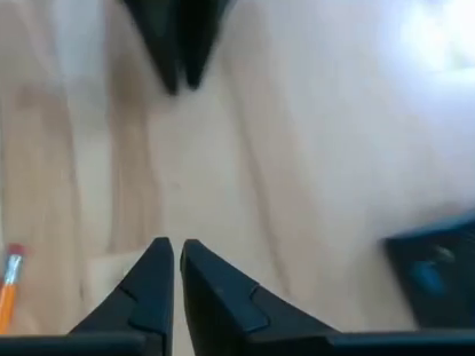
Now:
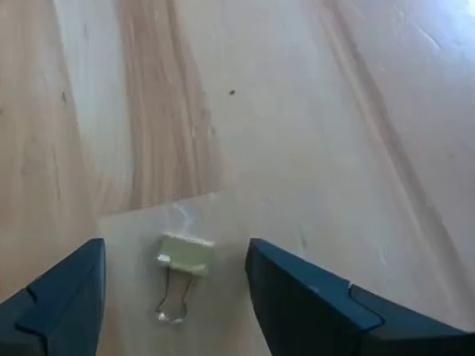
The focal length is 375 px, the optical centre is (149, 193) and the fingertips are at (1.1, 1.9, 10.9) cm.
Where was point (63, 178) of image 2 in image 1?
[68, 233]
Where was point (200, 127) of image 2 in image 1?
[155, 206]
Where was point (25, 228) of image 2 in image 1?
[44, 262]
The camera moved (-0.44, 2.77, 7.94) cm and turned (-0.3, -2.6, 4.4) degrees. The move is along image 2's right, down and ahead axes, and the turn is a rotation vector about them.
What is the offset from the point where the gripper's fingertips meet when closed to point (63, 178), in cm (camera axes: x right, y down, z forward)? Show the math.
Same point in image 1: (68, 233)
Lens distortion: small
Without the rotation = (68, 233) rotated by (0.3, 2.6, -4.4) degrees = (89, 236)
Parallax in y = 236 − 178 = 58 px
Pixels from centre = 236 − 193 = 43 px
Depth = (focal length × move down − pixels from centre × move ahead) ÷ parallax = (375 × 2.77 − 43 × 7.94) ÷ 58 = (1038.75 − 341.42) ÷ 58 = 697.33 ÷ 58 = 12.0 cm
Right of the camera = (x − centre x) × depth ÷ focal length = (63 − 149) × 12.0 ÷ 375 = -2.8 cm
Down from the camera = (y − centre y) × depth ÷ focal length = (178 − 193) × 12.0 ÷ 375 = -0.5 cm
Offset = (right, down, depth) − fingertips = (-2.8, -0.5, 12.0) − (1.1, 1.9, 10.9) = (-3.9, -2.4, 1.1) cm
If I closed now, would that point be between the fingertips? no
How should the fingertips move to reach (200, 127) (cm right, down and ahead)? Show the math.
Same point in image 1: (155, 206)
Lens distortion: small
Without the rotation = (155, 206) rotated by (0.3, 2.6, -4.4) degrees = (173, 203)
Parallax in y = 203 − 127 = 76 px
Pixels from centre = 203 − 193 = 10 px
Depth = (focal length × move down − pixels from centre × move ahead) ÷ parallax = (375 × 2.77 − 10 × 7.94) ÷ 76 = (1038.75 − 79.4) ÷ 76 = 959.35 ÷ 76 = 12.6 cm
Right of the camera = (x − centre x) × depth ÷ focal length = (200 − 149) × 12.6 ÷ 375 = 1.7 cm
Down from the camera = (y − centre y) × depth ÷ focal length = (127 − 193) × 12.6 ÷ 375 = -2.2 cm
Offset = (right, down, depth) − fingertips = (1.7, -2.2, 12.6) − (1.1, 1.9, 10.9) = (0.6, -4.1, 1.7) cm
If I closed now, would that point be between the fingertips? no
